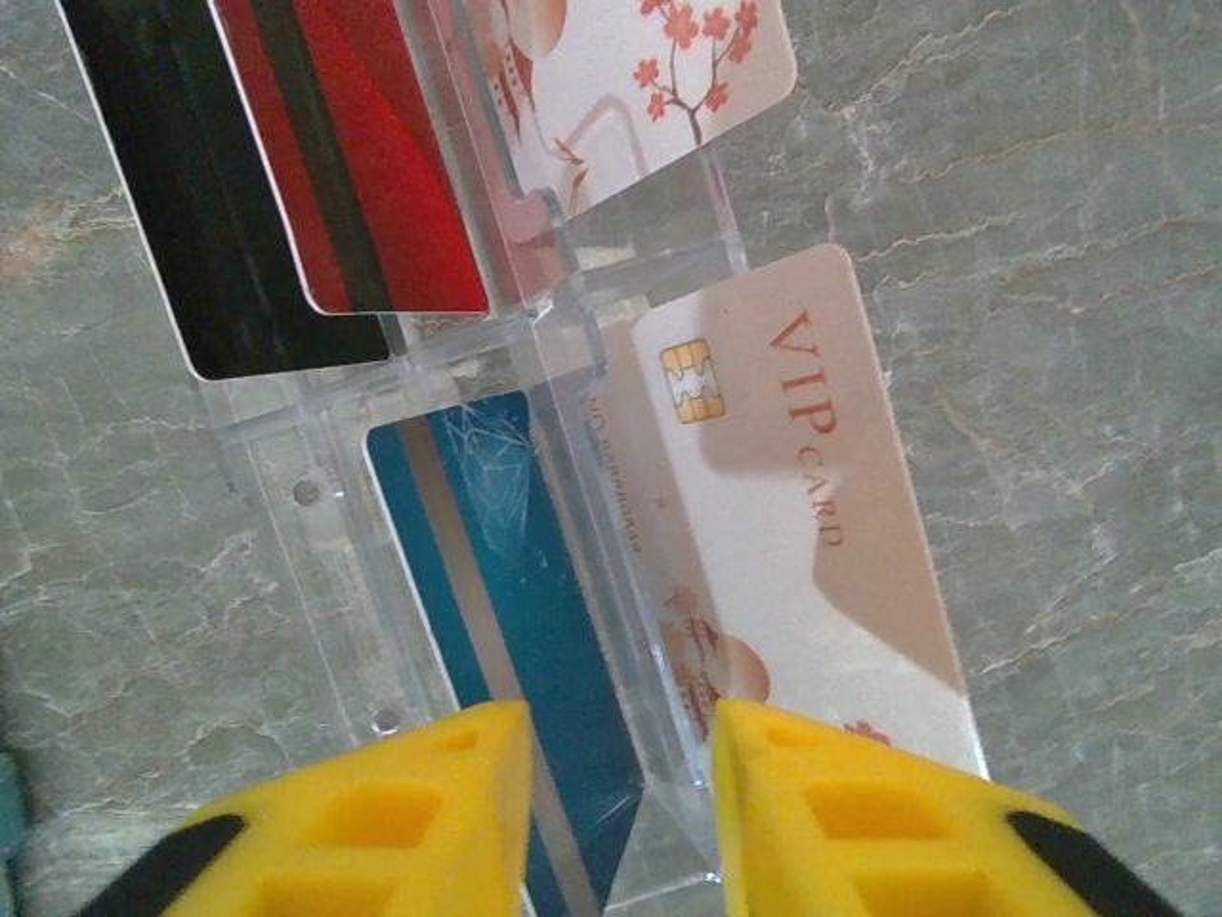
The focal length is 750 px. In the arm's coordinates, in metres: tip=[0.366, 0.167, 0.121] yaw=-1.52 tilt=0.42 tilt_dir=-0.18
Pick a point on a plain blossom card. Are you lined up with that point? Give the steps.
Plain blossom card: at (650, 67)
Going straight down, the gripper lands at: (580, 569)
Offset right in the picture ≈ 0.004 m
Offset up in the picture ≈ 0.081 m
Picture right, in the arm's axes = (cos(yaw), sin(yaw)) = (cos(-1.52), sin(-1.52)) = (0.051, -0.999)
Picture up, in the arm's axes = (-sin(yaw), cos(yaw)) = (0.999, 0.051)
Move = offset right × picture right + offset up × picture up = 0.004 × (0.051, -0.999) + 0.081 × (0.999, 0.051) = (0.081, 0.000) m
Goal = tip + move = (0.366, 0.167) + (0.081, 0.000) = (0.447, 0.167) m
Length of the move = √(0.081² + 0.000²) = 0.081 m
Lined up (within 0.02 m)? 0.081 ≥ 0.02, so no
